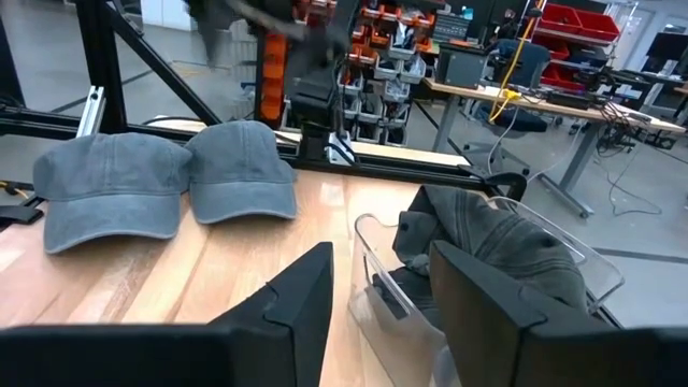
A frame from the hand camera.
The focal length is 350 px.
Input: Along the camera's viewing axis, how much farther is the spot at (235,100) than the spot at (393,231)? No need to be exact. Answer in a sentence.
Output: The range offset of the spot at (235,100) beyond the spot at (393,231) is 105 in.
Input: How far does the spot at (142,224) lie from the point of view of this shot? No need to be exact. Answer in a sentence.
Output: In camera coordinates, the spot at (142,224) has a depth of 16 in.
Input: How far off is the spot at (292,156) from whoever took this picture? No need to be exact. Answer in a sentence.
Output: The spot at (292,156) sits 27 in from the camera.
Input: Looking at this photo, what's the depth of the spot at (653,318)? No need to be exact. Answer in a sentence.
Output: The z-distance from the camera to the spot at (653,318) is 66 in.
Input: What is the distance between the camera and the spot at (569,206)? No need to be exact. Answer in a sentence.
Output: Along the camera's viewing axis, the spot at (569,206) is 102 in out.
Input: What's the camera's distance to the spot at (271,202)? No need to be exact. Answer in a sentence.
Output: The spot at (271,202) lies at roughly 19 in from the camera.
